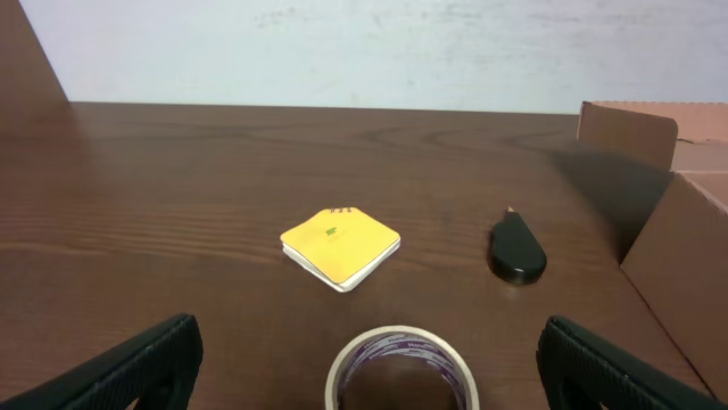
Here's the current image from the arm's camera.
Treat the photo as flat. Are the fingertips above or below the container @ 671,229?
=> below
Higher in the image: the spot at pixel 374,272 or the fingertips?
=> the spot at pixel 374,272
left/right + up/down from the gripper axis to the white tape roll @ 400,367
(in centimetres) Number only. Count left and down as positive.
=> [-2.4, 14.0]
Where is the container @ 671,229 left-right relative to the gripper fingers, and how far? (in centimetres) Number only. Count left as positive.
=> -22.9
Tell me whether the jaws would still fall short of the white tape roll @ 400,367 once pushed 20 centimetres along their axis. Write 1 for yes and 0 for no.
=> 0
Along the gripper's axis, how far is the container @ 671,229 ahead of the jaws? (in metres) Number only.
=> 0.168
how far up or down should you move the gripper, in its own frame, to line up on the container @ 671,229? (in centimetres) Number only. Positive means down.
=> 6.5
